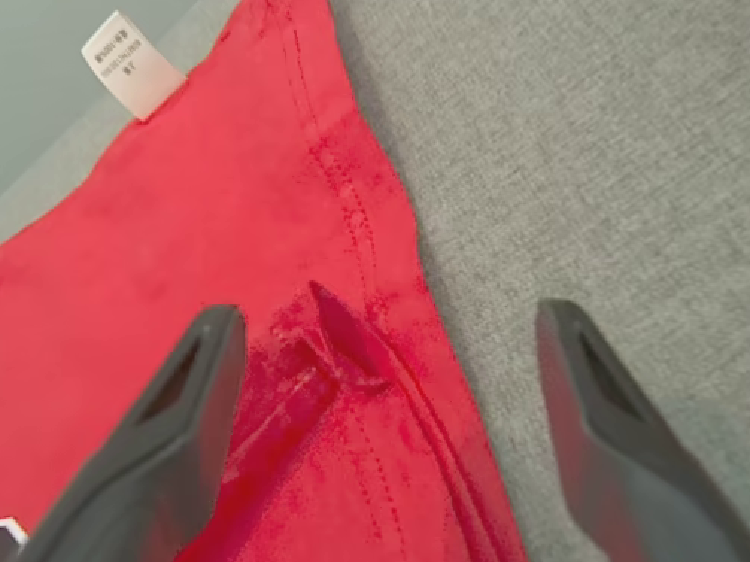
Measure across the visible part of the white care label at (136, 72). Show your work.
Physical size ≈ 3.1 cm
Edges: (97, 33), (164, 100)
Size in pixels = √((164 − 97)² + (100 − 33)²) = 95 px
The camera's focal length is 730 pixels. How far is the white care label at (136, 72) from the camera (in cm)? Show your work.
Distance from the camera = focal length × physical size ÷ size in pixels = 730 × 3.1 ÷ 95 = 23.8 cm
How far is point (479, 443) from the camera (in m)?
0.139
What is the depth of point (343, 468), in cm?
14.9
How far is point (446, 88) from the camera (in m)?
0.192
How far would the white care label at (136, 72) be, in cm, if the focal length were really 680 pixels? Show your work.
Distance from the camera = focal length × physical size ÷ size in pixels = 680 × 3.1 ÷ 95 = 22.2 cm
